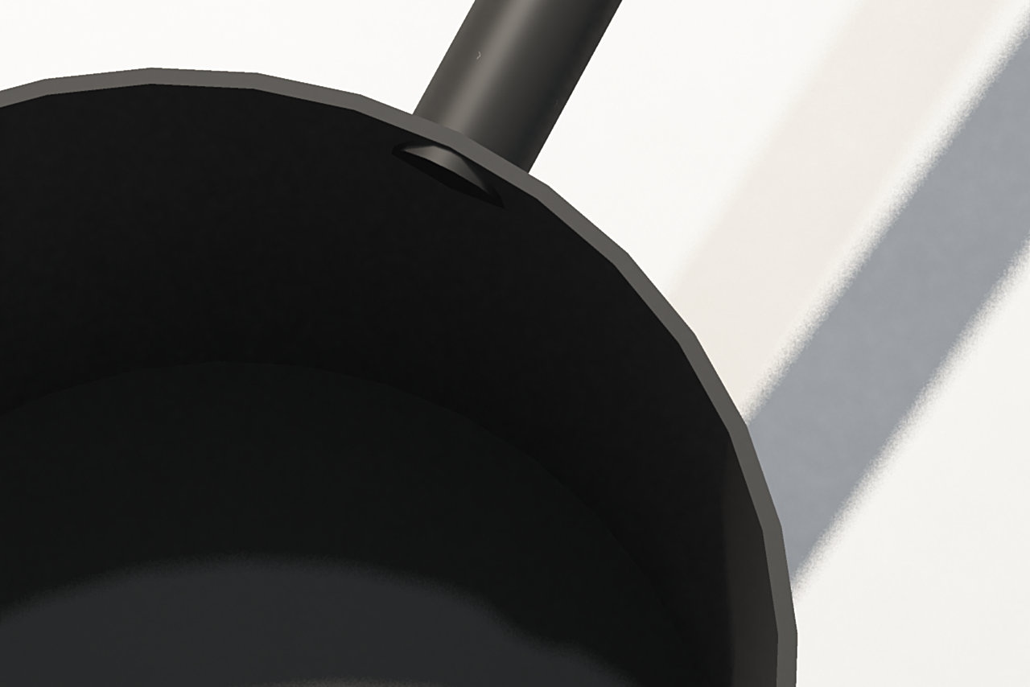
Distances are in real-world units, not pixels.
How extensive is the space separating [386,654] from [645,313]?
4.69 inches

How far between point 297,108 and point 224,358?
0.355 ft

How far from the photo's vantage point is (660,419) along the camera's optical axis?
0.562 m

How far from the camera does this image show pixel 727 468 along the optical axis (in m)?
0.532

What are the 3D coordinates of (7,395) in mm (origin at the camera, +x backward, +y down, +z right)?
(-639, 10, -97)

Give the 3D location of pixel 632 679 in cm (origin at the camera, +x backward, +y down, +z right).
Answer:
(-62.3, 6.2, 2.2)

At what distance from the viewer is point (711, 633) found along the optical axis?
23.28 inches

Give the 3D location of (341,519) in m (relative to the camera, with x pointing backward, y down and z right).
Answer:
(-0.636, 0.033, -0.033)

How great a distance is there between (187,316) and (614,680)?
105 millimetres

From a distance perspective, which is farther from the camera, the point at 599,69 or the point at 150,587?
the point at 599,69

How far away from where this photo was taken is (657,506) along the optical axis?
1.952 ft

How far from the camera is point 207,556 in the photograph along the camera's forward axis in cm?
63.3

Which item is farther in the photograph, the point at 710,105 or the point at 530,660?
the point at 710,105

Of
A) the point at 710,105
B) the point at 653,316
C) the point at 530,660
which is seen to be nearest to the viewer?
the point at 653,316

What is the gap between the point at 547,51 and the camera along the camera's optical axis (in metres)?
0.547

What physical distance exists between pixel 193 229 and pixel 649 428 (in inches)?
3.58

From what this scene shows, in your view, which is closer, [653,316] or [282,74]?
[653,316]

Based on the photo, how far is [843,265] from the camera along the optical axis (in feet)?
2.161

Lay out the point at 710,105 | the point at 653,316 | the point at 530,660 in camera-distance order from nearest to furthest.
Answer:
the point at 653,316
the point at 530,660
the point at 710,105

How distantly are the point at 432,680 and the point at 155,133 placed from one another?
123 millimetres

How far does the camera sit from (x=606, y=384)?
1.895 ft

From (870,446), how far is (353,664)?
0.108 m

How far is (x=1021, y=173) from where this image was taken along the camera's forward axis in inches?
26.21
